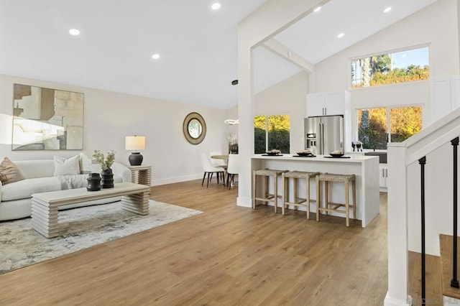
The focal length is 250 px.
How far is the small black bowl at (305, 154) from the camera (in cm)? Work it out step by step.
Edge pixels: (296, 154), (312, 154)
True span ~ 25.9 cm
Apparent span = 312 - 296 = 16 px
Distance = focal length * true span / apparent span = 250 * 25.9 / 16 = 404.7 cm
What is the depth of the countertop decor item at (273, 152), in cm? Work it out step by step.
Edge pixels: (265, 152), (281, 152)
True span ~ 27.3 cm
Apparent span = 281 - 265 = 16 px
Distance = focal length * true span / apparent span = 250 * 27.3 / 16 = 426.6 cm
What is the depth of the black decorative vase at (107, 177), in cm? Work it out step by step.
Edge pixels: (106, 168), (107, 188)
True span ~ 29.5 cm
Apparent span = sqrt((107 - 106)**2 + (188 - 168)**2) = 20 px
Distance = focal length * true span / apparent span = 250 * 29.5 / 20 = 368.8 cm
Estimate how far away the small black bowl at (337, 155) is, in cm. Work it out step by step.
Edge pixels: (329, 155), (344, 155)
True span ~ 22.1 cm
Apparent span = 344 - 329 = 15 px
Distance = focal length * true span / apparent span = 250 * 22.1 / 15 = 368.3 cm
